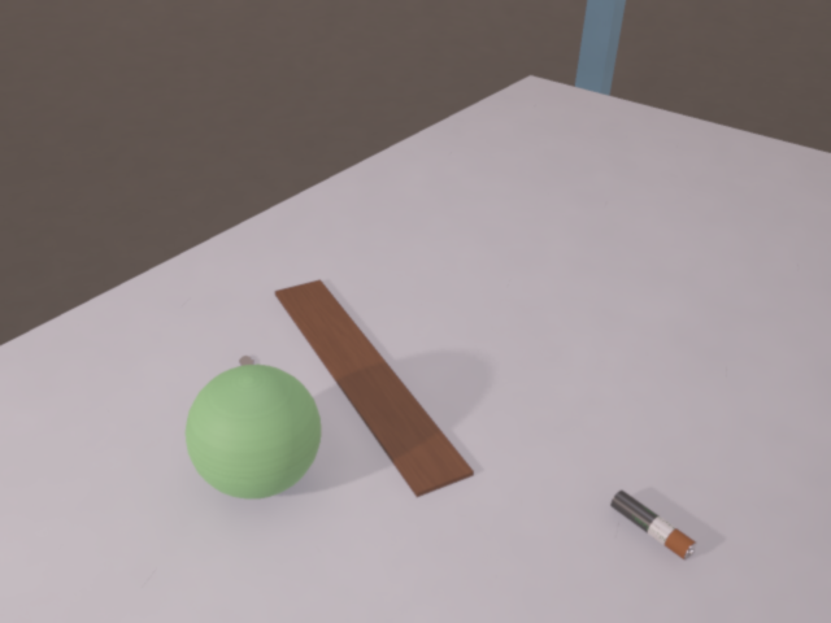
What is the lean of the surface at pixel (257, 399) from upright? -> approximately 68°
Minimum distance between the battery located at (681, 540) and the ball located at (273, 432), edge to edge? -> approximately 15 centimeters
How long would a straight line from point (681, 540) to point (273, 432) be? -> approximately 20 centimeters
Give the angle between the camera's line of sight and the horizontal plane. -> approximately 35°
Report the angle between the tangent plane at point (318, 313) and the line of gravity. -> approximately 90°
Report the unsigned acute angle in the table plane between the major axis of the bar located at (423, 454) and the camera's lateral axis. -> approximately 62°
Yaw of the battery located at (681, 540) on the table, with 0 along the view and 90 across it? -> approximately 43°
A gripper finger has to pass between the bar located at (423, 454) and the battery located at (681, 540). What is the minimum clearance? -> approximately 7 centimeters
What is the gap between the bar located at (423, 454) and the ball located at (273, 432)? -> approximately 4 centimeters
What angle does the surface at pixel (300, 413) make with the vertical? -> approximately 37°
